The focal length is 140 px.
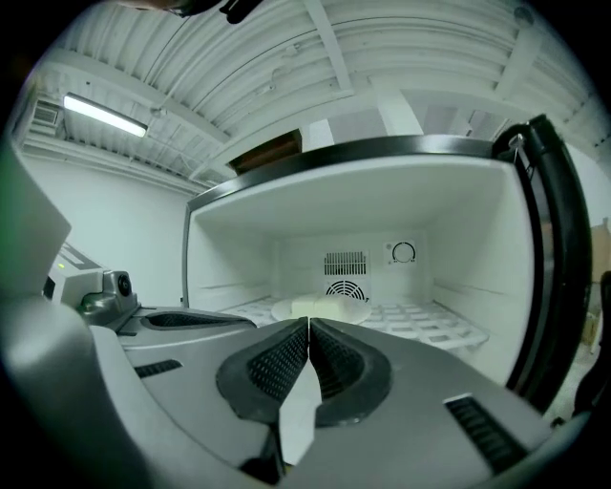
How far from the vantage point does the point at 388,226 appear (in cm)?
25.0

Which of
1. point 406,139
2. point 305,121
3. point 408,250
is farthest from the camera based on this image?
point 305,121

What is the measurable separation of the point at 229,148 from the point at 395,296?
267.7 centimetres

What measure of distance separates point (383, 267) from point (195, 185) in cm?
375.2

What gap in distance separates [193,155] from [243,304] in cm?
322.4

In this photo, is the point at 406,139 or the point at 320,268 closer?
the point at 406,139

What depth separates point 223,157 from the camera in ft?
6.656

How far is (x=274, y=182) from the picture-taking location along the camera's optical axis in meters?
0.144

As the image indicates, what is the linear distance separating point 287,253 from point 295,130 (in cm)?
233.2

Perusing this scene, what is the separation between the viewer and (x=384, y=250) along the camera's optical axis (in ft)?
0.905

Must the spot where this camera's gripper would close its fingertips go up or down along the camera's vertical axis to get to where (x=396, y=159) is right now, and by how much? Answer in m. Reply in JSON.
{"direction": "up", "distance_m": 0.129}

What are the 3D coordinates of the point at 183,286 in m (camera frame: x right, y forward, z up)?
(-0.197, 0.189, -0.064)

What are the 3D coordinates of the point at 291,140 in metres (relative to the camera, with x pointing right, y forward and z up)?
(-0.220, 1.952, 1.643)

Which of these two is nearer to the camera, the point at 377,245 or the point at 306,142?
the point at 377,245

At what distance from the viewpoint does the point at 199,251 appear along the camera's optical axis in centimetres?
20.5

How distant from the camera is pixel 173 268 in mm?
2512

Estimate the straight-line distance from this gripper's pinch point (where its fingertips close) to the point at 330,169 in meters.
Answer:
0.129

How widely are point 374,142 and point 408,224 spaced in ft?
0.612

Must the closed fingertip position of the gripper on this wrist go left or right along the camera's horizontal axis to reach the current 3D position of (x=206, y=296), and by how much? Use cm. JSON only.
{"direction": "left", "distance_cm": 15.9}

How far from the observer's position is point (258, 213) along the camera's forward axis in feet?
0.680

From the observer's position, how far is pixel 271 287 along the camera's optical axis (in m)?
0.360

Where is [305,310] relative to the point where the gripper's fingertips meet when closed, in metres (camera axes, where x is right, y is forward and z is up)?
(0.007, 0.097, -0.042)

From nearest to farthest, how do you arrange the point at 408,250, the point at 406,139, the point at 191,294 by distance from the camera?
1. the point at 406,139
2. the point at 191,294
3. the point at 408,250

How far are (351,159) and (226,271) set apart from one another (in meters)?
0.265

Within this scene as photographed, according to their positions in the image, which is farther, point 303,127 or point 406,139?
point 303,127

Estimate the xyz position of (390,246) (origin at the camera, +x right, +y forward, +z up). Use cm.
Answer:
(17.4, 27.1, -0.1)

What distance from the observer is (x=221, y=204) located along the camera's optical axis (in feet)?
0.572
